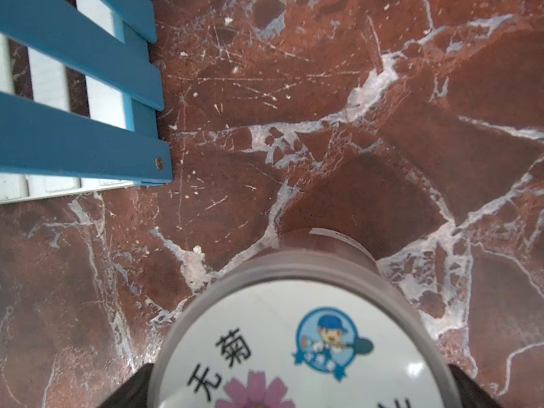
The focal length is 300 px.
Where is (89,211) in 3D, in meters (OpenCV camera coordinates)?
(-0.106, 0.004, 0.187)

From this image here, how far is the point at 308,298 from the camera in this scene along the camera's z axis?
2.94 inches

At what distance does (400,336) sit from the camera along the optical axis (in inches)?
2.78

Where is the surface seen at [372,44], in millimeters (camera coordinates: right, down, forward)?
(53, -78, 152)

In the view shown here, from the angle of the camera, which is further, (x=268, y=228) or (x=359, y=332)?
(x=268, y=228)

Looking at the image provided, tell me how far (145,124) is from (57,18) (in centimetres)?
5.7

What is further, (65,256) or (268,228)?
(65,256)

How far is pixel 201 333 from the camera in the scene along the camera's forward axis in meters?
0.080

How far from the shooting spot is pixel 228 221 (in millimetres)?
170

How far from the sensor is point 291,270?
77 mm

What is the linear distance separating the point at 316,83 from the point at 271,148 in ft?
0.132

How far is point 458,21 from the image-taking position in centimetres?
14.3

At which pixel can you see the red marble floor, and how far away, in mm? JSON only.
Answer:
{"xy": [480, 120], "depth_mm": 143}

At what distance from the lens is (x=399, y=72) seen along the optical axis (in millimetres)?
150

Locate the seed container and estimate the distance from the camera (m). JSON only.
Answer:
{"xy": [297, 352], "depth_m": 0.075}

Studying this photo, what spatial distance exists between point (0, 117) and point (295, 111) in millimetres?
116

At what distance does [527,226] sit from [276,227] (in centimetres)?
12.8

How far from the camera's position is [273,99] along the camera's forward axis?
163 mm

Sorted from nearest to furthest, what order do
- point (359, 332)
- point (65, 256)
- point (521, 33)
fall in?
point (359, 332) → point (521, 33) → point (65, 256)
